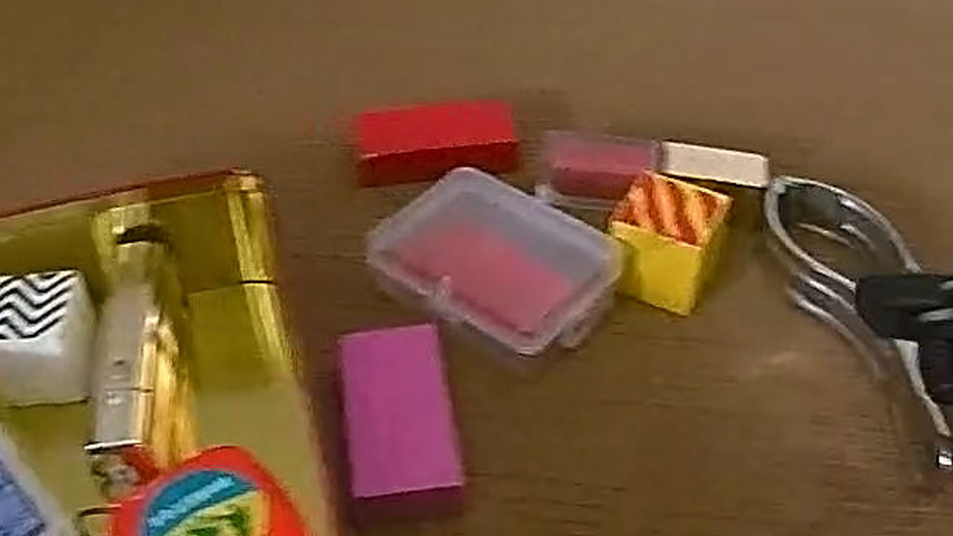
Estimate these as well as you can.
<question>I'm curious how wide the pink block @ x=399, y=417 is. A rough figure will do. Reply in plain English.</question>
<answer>About 3 cm across.</answer>
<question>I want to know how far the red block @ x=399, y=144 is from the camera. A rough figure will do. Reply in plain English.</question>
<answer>That's 35 cm.</answer>
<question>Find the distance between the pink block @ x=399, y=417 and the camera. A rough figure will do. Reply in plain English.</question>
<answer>Around 27 cm.</answer>
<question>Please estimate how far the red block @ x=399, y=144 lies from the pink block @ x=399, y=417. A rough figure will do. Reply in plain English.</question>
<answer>approx 13 cm</answer>
